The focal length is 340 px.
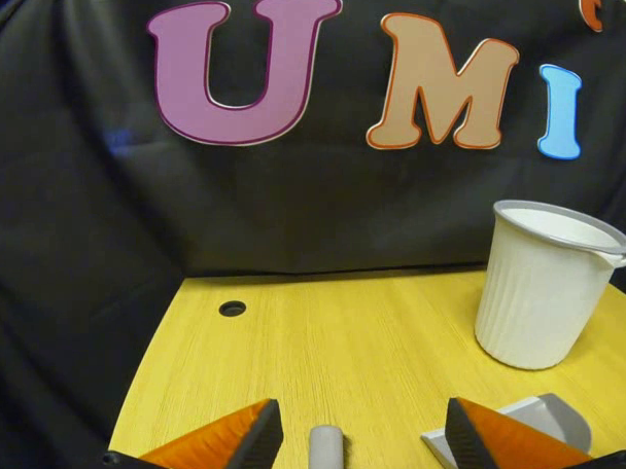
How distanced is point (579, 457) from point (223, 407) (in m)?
0.303

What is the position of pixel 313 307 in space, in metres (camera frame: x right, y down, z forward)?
(-0.001, 0.115, 0.450)

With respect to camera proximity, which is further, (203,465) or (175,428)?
(175,428)

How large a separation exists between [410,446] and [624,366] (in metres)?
0.333

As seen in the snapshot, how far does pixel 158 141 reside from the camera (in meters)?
0.404

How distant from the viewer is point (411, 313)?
429 mm

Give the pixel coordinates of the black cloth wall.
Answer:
[49, 196]

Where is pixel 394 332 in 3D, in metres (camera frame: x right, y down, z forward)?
(0.102, 0.141, 0.389)

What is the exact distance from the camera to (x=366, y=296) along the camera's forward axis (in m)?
0.474

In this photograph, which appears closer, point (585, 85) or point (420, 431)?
point (420, 431)

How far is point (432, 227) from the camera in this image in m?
0.482

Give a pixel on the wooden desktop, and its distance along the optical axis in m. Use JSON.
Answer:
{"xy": [348, 343], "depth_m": 0.373}

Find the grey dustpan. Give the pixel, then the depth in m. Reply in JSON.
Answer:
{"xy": [549, 416], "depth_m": 0.214}

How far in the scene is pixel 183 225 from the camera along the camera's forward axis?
0.478 m

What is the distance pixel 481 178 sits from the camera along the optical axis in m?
0.439

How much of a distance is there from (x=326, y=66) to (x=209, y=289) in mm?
396

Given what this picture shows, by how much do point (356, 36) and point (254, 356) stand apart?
0.444 meters

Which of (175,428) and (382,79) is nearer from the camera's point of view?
(175,428)

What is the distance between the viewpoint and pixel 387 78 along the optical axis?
14.18 inches

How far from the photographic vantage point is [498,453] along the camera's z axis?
67mm

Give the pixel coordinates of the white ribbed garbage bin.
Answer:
(545,285)
